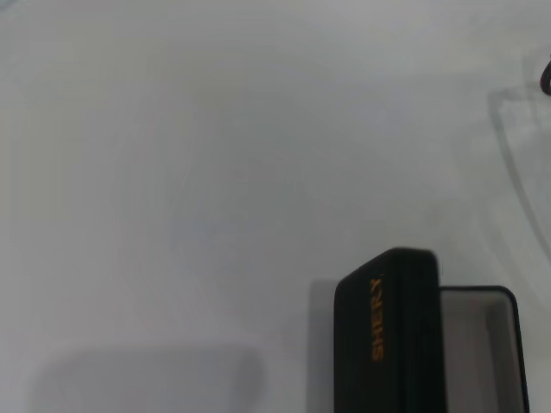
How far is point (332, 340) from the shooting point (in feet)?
0.836

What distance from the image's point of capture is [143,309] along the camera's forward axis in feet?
0.855

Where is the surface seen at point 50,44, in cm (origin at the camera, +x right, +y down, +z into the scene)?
(-13.4, -9.7, 31.7)

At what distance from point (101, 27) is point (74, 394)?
20.9cm

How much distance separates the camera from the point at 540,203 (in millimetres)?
274

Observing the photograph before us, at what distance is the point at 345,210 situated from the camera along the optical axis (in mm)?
276

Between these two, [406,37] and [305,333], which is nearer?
[305,333]

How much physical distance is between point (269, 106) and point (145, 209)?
0.090m

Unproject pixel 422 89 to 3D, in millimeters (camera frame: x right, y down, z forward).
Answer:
(82, -66, 300)

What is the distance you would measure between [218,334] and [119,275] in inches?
2.31

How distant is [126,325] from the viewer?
0.847 ft

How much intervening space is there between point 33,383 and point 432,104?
0.822ft

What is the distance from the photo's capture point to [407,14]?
1.042ft

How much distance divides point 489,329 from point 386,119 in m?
0.121

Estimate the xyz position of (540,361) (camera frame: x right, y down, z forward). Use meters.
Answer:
(0.122, 0.072, 0.247)

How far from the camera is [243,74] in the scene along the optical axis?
30.5 cm

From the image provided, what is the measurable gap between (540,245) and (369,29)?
0.502 ft

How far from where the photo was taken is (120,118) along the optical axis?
298mm

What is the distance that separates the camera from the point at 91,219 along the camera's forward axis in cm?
27.8

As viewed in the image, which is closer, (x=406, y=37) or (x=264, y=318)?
(x=264, y=318)
